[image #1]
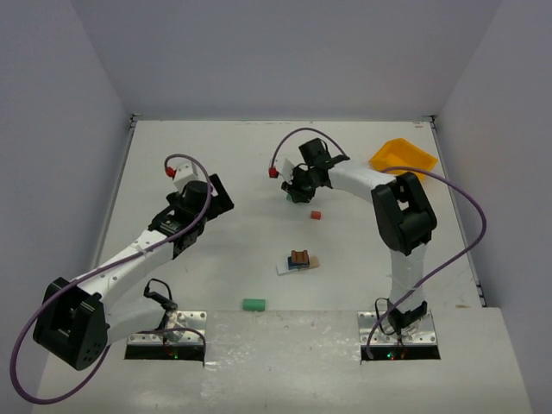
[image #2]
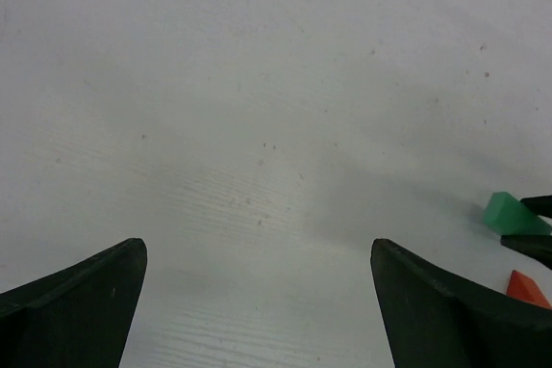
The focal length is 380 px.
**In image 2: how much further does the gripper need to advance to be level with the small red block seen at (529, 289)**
3.5 in.

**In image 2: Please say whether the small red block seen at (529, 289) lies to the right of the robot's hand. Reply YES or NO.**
YES.

